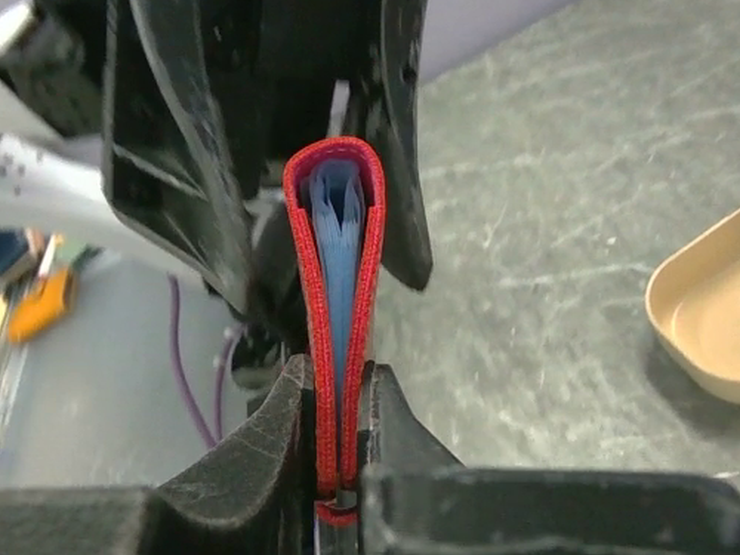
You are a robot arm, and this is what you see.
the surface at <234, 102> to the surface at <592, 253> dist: 0.343 meters
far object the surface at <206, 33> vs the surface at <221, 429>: the surface at <221, 429>
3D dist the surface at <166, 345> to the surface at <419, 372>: 0.327 meters
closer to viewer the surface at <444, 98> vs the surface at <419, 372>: the surface at <419, 372>
